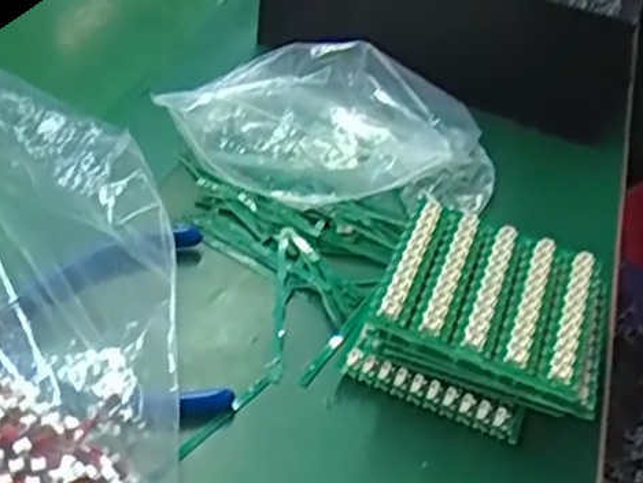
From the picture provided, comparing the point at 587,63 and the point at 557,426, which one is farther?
the point at 587,63

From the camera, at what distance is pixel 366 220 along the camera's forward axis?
0.437m

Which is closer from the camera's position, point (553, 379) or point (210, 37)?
point (553, 379)

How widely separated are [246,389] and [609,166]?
276 mm

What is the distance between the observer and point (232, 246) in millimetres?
424

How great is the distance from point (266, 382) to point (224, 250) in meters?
0.082

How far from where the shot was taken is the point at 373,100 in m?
0.449

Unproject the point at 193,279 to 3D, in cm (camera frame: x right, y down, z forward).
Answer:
(-6.3, 1.9, 40.8)

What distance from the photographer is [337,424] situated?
35.7 centimetres

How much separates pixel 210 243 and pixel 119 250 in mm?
82

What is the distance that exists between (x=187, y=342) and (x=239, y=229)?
7.6 cm

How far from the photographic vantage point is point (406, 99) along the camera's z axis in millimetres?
444

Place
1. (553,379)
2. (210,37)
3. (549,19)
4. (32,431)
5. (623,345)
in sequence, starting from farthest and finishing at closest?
1. (623,345)
2. (210,37)
3. (549,19)
4. (553,379)
5. (32,431)

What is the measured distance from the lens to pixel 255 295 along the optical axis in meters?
0.401

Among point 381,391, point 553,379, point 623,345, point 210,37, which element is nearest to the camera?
point 553,379

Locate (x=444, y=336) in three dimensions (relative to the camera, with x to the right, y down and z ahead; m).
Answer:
(0.050, 0.039, 0.338)

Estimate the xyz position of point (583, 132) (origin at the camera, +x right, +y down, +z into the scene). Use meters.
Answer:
(0.166, -0.069, 0.525)

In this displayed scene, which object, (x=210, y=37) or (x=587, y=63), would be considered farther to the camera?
(x=210, y=37)

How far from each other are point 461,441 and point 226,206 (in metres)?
0.176

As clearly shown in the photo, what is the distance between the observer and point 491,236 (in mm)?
384

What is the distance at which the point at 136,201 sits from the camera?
37.0 cm

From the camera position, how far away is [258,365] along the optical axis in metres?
0.373

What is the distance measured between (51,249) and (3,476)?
10.0 cm
